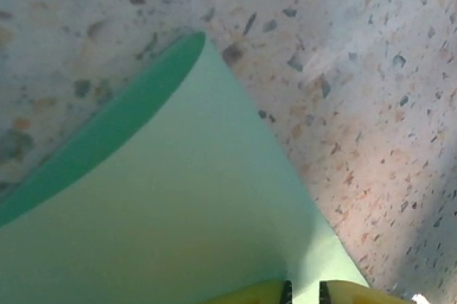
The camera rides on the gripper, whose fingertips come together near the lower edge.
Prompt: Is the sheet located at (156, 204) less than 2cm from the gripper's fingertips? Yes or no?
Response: no

